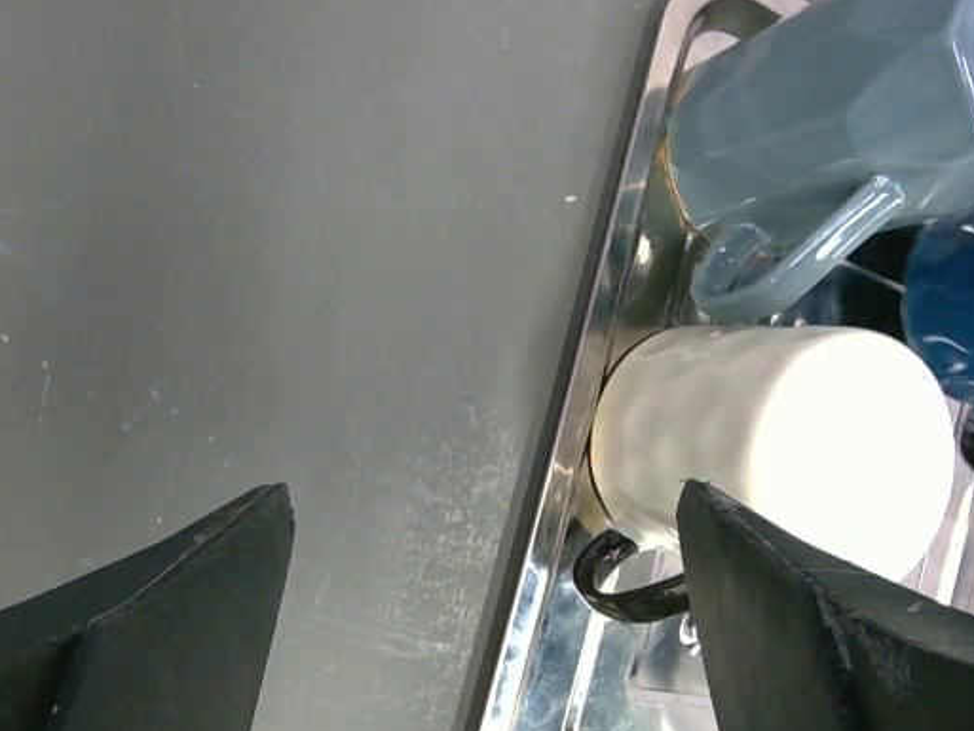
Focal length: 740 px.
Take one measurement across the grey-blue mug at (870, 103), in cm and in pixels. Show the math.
True size ~ 7.2 cm
Edge pixels: (818, 6), (931, 217)
Size in the image = sqrt((931 - 818)**2 + (217 - 6)**2) = 239 px
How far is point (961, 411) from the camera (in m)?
0.353
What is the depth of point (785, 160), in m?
0.235
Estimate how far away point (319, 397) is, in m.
0.241
